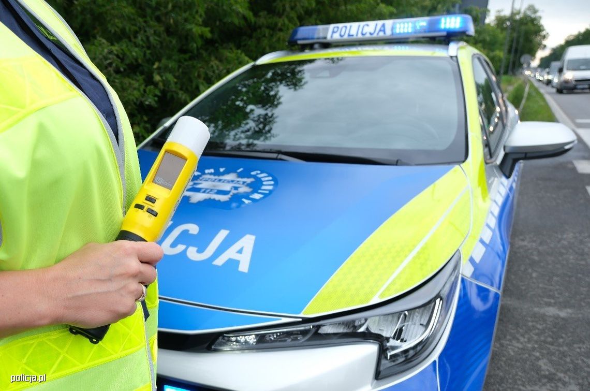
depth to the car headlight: 2.3 meters.
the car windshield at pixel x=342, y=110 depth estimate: 3.3 meters.
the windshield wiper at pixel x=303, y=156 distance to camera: 3.1 meters.
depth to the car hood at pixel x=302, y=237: 2.6 meters.
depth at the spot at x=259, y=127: 3.4 meters.
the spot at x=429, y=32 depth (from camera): 3.8 meters.
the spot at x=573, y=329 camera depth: 3.5 meters.
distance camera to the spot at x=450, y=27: 3.8 meters.
